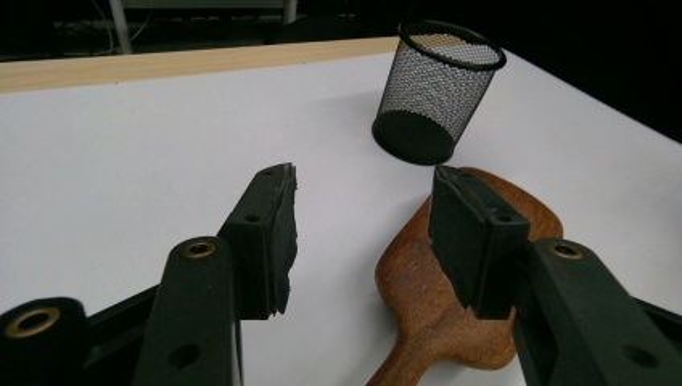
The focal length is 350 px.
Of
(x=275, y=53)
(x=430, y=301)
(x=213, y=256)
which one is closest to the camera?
(x=213, y=256)

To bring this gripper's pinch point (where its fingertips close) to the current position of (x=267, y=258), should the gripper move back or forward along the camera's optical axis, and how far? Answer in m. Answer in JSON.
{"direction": "back", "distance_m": 0.035}

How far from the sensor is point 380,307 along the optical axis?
0.686ft

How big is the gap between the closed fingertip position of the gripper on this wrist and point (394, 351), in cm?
8.5

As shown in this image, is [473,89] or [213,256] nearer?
[213,256]

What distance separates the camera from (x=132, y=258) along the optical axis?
20.0cm

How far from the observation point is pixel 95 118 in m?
0.28

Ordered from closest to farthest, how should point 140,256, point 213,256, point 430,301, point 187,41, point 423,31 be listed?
point 213,256 < point 430,301 < point 140,256 < point 423,31 < point 187,41

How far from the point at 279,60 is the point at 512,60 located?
387 mm

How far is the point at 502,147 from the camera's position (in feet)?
1.22

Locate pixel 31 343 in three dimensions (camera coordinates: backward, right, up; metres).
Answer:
(-0.053, -0.048, -0.023)

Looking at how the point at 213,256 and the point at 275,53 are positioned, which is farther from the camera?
the point at 275,53

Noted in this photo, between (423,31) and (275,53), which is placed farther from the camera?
(275,53)

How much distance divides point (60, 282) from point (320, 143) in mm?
206

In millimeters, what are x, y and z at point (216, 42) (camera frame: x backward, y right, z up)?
(-1815, -653, 788)

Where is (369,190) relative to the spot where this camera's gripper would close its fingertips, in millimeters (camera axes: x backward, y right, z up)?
(-168, 13, 10)

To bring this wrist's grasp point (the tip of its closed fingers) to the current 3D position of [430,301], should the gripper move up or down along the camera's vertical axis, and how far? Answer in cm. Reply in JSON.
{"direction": "down", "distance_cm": 4.7}

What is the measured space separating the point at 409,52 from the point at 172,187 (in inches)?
7.90

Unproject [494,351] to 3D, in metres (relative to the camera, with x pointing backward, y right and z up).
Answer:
(-0.167, 0.074, -0.076)

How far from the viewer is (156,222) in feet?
0.72

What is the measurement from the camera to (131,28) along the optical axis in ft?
5.36

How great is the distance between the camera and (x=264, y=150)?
0.29 m

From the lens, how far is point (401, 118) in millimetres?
299

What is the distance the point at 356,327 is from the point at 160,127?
22.2cm

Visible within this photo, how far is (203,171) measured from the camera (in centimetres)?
26.1

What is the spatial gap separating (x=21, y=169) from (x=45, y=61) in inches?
7.58

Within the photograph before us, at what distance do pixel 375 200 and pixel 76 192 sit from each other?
0.20 meters
